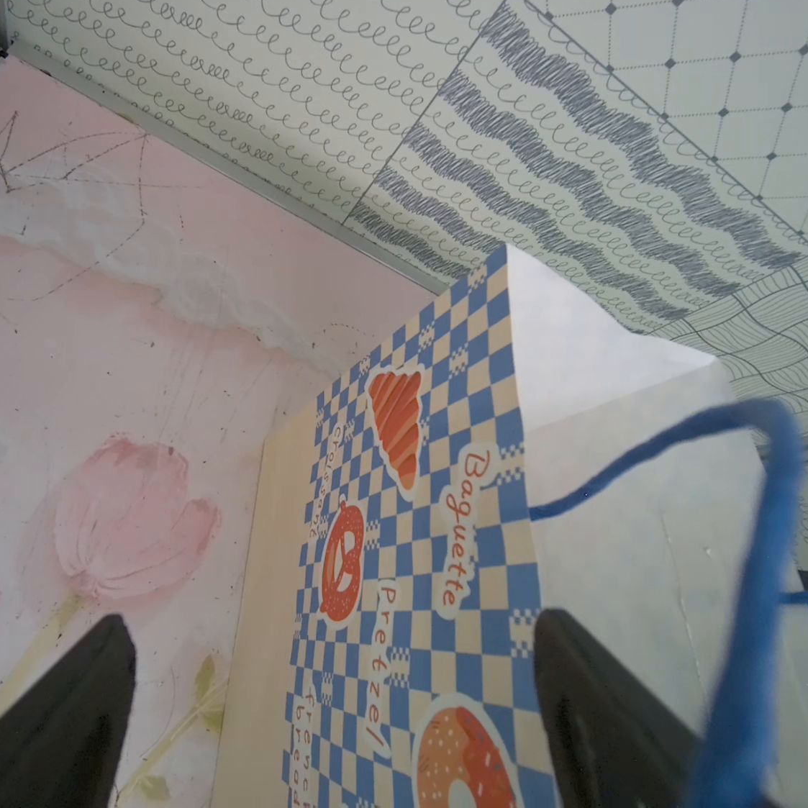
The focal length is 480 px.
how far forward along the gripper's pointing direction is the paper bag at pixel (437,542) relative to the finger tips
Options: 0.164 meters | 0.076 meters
0.076 meters

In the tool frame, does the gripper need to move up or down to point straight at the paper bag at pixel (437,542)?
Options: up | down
down

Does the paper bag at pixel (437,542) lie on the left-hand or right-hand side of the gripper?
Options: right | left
right

